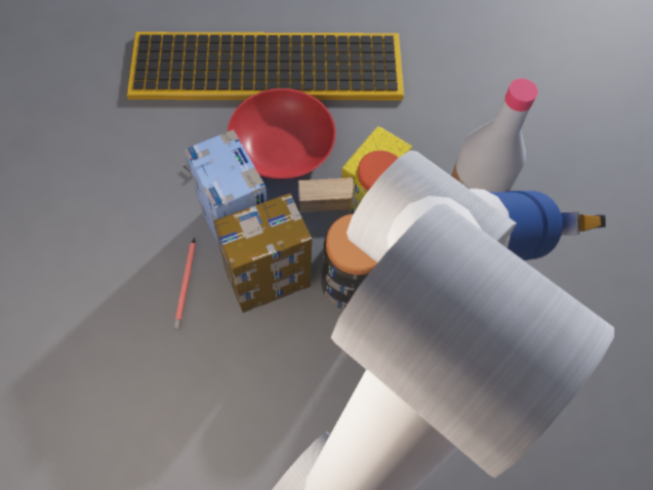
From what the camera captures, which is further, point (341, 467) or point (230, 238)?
point (230, 238)

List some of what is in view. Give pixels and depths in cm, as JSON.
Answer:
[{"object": "block", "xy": [325, 195], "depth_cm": 94.2}, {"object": "box", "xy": [223, 177], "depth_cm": 79.8}, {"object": "pen", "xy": [185, 285], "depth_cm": 90.1}]

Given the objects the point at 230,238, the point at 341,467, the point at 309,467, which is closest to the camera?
the point at 341,467

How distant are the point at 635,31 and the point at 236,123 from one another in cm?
70.0

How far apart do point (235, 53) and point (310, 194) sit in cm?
29.5

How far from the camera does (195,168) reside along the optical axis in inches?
31.59

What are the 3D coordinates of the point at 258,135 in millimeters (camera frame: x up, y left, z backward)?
(167, 104, -1017)

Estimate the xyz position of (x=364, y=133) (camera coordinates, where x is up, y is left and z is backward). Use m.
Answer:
(0.172, -0.059, -1.031)

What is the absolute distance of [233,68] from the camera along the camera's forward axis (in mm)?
1057

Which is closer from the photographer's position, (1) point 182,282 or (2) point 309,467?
(2) point 309,467

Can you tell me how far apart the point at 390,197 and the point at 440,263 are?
0.727 feet

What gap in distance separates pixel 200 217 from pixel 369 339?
2.222 feet

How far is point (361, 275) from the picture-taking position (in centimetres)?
79.8

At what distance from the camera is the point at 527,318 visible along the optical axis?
297 mm

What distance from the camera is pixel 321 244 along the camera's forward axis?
94.5 centimetres

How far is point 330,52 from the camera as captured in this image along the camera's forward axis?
1081 millimetres

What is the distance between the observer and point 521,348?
0.955 feet

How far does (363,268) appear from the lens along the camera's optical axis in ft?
2.575
